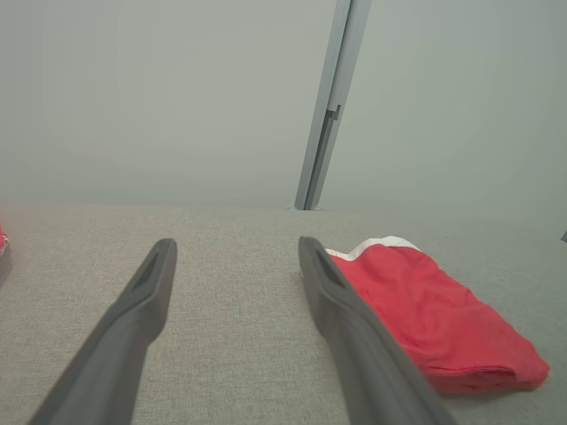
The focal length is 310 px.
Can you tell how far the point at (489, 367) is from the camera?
Around 0.205m.
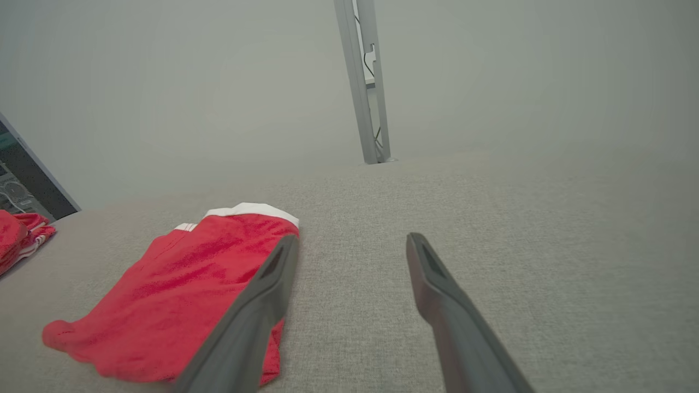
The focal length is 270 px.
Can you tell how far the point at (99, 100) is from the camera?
Around 0.658m.
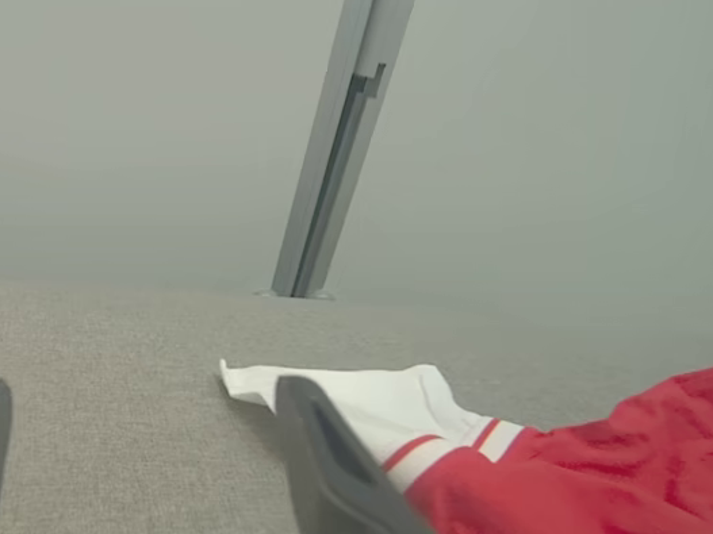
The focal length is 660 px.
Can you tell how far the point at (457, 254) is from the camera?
Around 0.897m.
